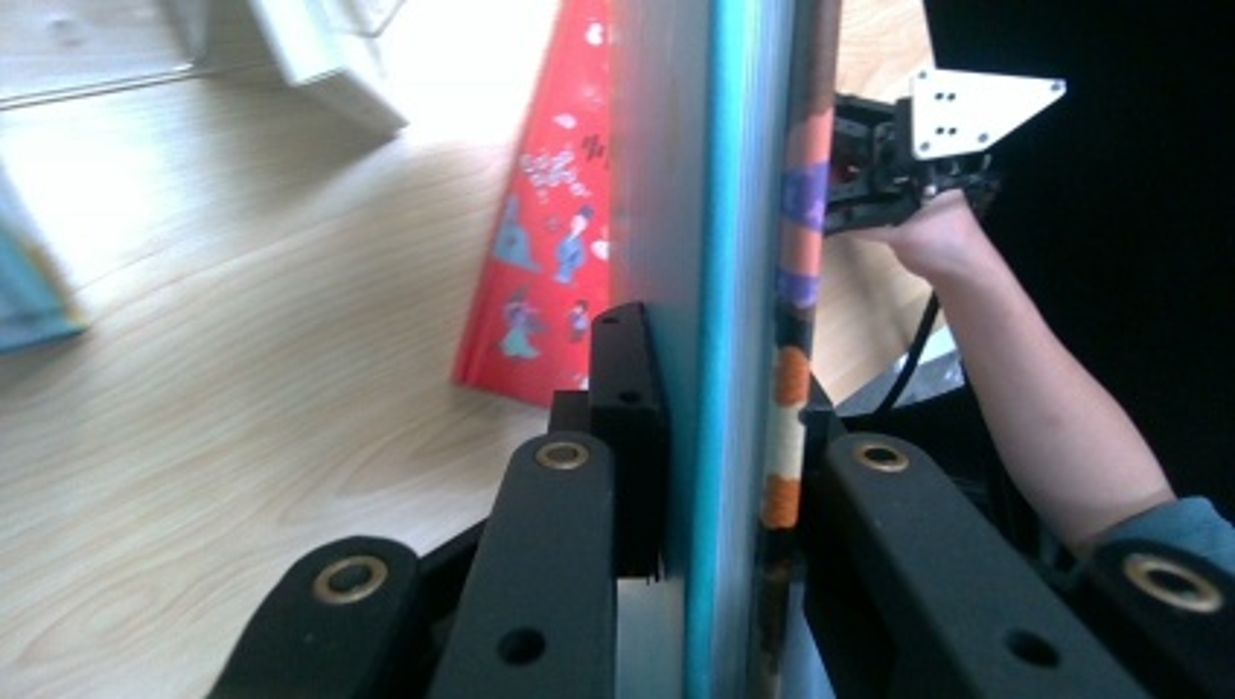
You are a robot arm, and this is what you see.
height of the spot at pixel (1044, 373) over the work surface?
Its height is 13.1 cm.
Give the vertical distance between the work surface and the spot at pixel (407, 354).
It's 0.0 cm up.
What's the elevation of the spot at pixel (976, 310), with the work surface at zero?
Its height is 10.3 cm.
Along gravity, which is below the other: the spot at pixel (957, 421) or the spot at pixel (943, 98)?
The spot at pixel (957, 421) is lower.
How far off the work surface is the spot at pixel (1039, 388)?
It's 12.8 cm up.
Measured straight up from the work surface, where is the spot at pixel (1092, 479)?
Its height is 15.2 cm.
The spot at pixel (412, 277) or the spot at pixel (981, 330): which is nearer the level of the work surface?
It's the spot at pixel (412, 277).
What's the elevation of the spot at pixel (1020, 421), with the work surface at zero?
Its height is 11.3 cm.
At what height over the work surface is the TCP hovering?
I'd estimate 24.5 cm.
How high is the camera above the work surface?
The camera is at 33.1 cm.
